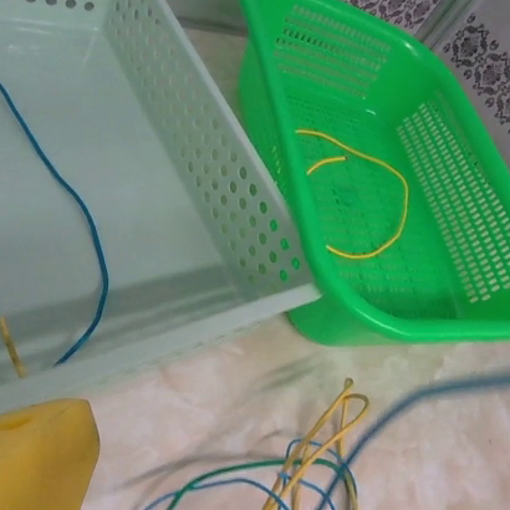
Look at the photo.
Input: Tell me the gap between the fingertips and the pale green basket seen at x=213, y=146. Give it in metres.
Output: 0.287
